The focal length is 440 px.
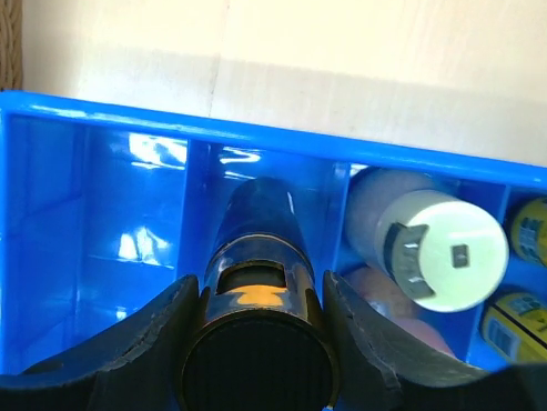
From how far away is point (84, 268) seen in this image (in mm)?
293

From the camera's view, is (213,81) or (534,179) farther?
(213,81)

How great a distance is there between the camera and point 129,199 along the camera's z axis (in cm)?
28.7

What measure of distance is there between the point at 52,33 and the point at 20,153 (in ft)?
0.342

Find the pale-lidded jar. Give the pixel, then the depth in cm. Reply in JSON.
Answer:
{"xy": [442, 250], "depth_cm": 17.4}

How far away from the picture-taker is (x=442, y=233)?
0.567ft

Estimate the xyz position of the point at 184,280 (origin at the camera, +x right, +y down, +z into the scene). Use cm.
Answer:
(-2.7, 2.3, 13.2)

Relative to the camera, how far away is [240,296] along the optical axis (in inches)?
4.35

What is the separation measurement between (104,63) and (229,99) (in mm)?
81

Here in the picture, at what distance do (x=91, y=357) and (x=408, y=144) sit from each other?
0.243m

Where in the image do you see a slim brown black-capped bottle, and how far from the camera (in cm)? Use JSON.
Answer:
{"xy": [255, 383], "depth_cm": 10.2}

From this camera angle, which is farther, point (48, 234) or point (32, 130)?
point (48, 234)

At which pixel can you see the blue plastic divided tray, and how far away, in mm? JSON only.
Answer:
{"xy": [88, 179], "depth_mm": 284}

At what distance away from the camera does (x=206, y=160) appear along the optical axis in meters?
0.272

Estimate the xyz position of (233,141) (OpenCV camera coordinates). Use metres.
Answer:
(-0.018, -0.029, 0.200)

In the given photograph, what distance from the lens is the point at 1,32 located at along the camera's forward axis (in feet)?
0.850

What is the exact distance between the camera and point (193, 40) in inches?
10.85

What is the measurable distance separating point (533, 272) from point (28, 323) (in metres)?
0.311

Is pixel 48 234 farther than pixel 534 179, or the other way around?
pixel 48 234

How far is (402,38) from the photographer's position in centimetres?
27.1
